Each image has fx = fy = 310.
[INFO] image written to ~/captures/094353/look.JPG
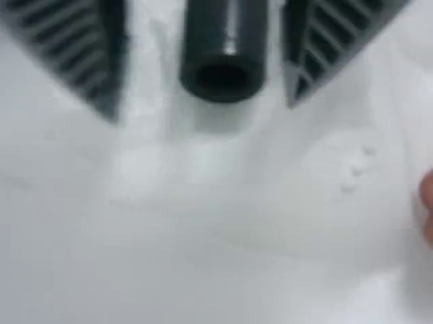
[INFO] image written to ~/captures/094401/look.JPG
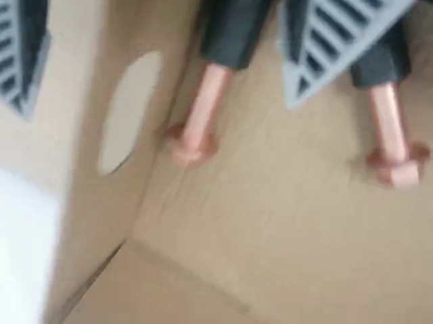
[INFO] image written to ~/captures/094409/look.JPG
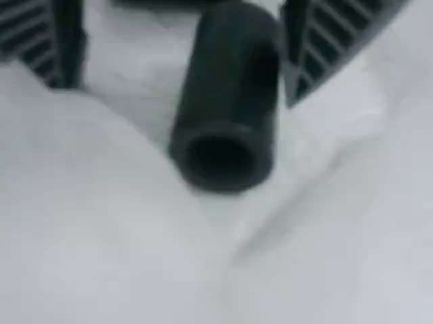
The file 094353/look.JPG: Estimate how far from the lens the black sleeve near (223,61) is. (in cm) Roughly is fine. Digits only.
10
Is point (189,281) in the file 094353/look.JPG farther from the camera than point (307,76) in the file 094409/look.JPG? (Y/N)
Y
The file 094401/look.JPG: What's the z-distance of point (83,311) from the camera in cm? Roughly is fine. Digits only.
17
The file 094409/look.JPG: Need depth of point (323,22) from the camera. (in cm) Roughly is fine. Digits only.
7
